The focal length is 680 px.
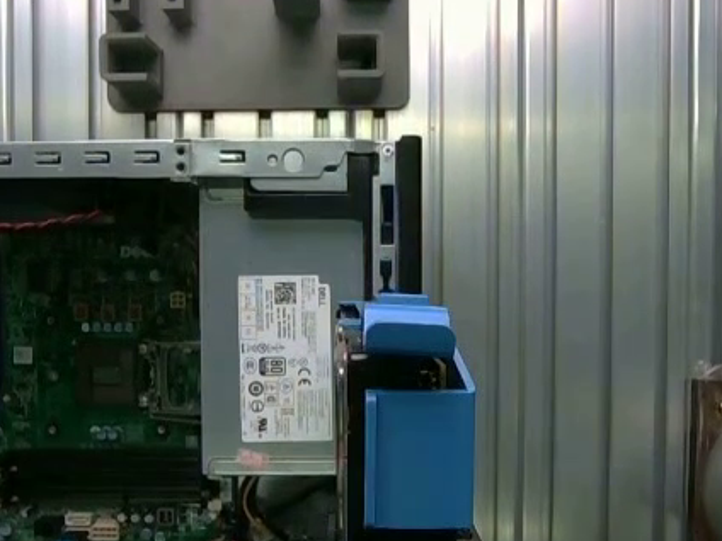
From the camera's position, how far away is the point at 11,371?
446mm

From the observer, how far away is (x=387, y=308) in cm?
13.1

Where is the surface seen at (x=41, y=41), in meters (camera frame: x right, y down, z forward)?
(-0.222, -0.159, 0.463)

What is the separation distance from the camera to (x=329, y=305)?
1.019 feet

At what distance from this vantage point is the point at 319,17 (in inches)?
18.22

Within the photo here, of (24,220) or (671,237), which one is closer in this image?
(24,220)

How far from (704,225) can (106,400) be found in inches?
16.87

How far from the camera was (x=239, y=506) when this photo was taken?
44.5cm

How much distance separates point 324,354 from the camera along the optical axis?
1.019ft

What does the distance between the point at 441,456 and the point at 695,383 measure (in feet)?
1.352

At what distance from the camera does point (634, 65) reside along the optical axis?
1.552 feet

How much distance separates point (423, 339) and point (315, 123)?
14.34 inches

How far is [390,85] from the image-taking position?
0.466 meters

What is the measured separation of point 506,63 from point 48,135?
1.056 ft

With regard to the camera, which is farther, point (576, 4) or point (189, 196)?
point (576, 4)

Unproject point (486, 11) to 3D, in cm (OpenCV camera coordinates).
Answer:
(8.7, -18.0, 47.1)

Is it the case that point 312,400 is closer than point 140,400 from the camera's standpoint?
Yes

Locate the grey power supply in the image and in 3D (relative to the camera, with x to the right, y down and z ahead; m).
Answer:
(285, 356), at (-0.035, 0.040, 0.310)

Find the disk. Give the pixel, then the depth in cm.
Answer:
(406, 412), 12.3 cm
